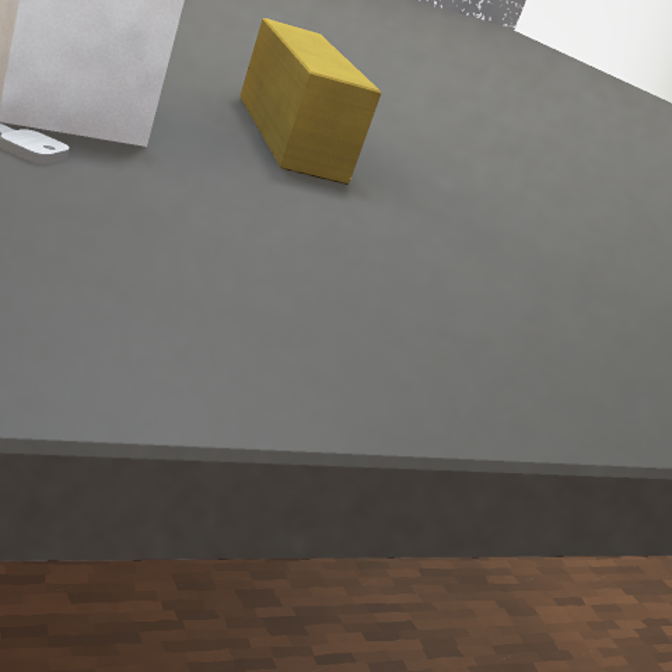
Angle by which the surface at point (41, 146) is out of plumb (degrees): 89
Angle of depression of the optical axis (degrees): 23
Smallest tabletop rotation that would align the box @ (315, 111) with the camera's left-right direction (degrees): 76
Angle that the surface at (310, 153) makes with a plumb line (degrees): 0
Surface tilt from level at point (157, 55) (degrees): 90
